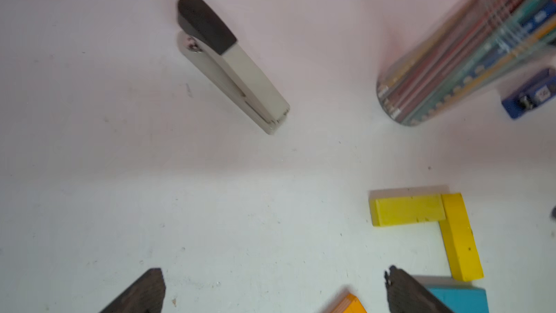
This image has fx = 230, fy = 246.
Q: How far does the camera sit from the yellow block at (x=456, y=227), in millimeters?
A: 269 mm
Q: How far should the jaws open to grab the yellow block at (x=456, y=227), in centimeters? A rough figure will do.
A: 3 cm
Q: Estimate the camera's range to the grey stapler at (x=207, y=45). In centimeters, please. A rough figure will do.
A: 22 cm
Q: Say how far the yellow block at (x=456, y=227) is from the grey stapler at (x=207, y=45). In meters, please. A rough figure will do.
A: 0.33 m
